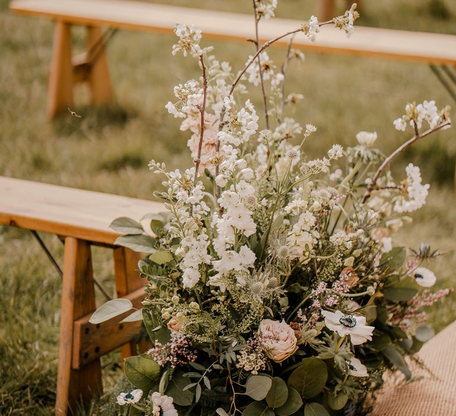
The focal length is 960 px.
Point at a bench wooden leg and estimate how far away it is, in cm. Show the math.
Location: (127, 284)
Opposite edges: (122, 364), (126, 248)
Size in the image = sqrt((126 - 122)**2 + (364 - 248)**2) = 116 px
Actual size ~ 29.3 cm
Depth = focal length * actual size / size in the image = 960 * 29.3 / 116 = 242.5 cm
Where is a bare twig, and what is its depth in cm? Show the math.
Location: (202, 125)
Opposite edges: (190, 214), (202, 54)
Size in the image = sqrt((202 - 190)**2 + (214 - 54)**2) = 160 px
Actual size ~ 30.4 cm
Depth = focal length * actual size / size in the image = 960 * 30.4 / 160 = 182.4 cm
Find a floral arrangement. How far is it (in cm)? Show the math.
Location: (275, 252)
Opposite edges: (260, 413), (275, 0)
Size in the image = sqrt((275 - 260)**2 + (413 - 0)**2) = 413 px
Actual size ~ 82.9 cm
Depth = focal length * actual size / size in the image = 960 * 82.9 / 413 = 192.7 cm
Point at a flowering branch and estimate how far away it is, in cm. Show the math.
Location: (396, 153)
Opposite edges: (361, 202), (449, 120)
Size in the image = sqrt((449 - 361)**2 + (202 - 120)**2) = 120 px
Actual size ~ 25.1 cm
Depth = focal length * actual size / size in the image = 960 * 25.1 / 120 = 200.8 cm
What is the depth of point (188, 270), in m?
1.81
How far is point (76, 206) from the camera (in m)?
2.41
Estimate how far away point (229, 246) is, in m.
1.83
